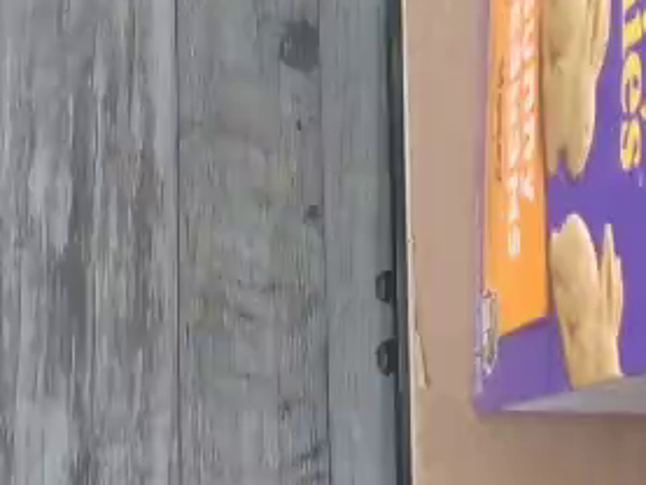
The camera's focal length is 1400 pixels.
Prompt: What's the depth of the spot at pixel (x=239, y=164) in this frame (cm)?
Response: Roughly 44.6 cm.

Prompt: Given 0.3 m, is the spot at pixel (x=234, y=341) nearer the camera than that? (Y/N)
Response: N.

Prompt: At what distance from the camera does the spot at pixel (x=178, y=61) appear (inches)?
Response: Roughly 17.7 in.

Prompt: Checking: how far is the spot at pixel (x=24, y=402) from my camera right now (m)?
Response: Roughly 0.430 m.

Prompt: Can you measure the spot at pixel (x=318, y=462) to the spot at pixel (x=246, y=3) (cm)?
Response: Roughly 14.8 cm.

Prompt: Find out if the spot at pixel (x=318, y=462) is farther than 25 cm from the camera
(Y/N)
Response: Y.

